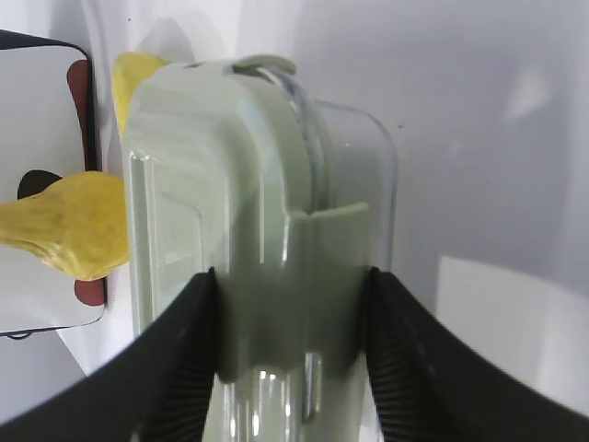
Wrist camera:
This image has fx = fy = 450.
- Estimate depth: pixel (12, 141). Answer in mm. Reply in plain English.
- Seen from the camera, pixel (12, 141) lies at a depth of 332 mm.
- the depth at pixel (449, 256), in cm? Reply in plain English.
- From the viewpoint of this photo, pixel (449, 256) is 13.8 cm away.
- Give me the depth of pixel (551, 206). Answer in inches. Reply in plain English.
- Pixel (551, 206) has a depth from the camera of 4.5 in.
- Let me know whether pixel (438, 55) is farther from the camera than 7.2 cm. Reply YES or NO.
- YES.
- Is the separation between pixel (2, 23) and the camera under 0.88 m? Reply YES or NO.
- YES.
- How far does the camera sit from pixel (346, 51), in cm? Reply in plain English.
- The camera sees pixel (346, 51) at a depth of 15.8 cm.
